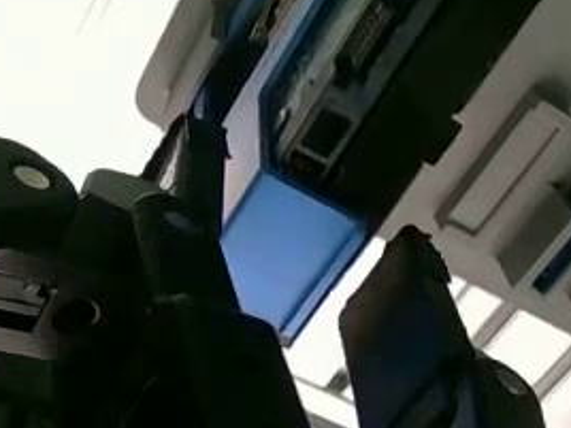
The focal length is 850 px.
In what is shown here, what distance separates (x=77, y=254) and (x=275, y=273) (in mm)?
51

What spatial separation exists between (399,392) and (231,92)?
10.0 cm

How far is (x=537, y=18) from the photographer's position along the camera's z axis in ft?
0.941

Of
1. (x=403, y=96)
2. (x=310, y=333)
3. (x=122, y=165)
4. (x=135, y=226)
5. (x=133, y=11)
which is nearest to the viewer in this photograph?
(x=135, y=226)

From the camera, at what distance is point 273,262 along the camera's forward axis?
14.8 centimetres

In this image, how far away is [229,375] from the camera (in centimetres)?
8.4

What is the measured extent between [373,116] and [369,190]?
0.013 metres

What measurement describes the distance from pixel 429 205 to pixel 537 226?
0.040 meters

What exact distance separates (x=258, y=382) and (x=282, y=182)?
0.062m

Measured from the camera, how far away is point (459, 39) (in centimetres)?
13.7

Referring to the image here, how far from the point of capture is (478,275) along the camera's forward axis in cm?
33.1

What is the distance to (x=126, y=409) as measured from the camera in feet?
0.312

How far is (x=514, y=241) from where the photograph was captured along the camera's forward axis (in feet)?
1.052

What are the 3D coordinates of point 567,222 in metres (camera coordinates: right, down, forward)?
(0.098, 0.003, 0.299)

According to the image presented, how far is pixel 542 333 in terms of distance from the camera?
0.358m

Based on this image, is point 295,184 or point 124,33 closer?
point 295,184

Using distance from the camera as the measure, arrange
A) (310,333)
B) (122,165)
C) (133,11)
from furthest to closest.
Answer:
(310,333), (122,165), (133,11)

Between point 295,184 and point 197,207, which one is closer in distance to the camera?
point 197,207

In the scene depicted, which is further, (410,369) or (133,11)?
(133,11)

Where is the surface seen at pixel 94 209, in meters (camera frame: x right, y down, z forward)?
(-0.025, -0.001, 0.111)

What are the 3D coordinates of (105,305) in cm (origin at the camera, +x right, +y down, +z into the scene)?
(-2.2, 1.1, 10.3)

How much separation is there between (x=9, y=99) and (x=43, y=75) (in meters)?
0.016

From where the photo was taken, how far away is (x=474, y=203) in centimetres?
30.9
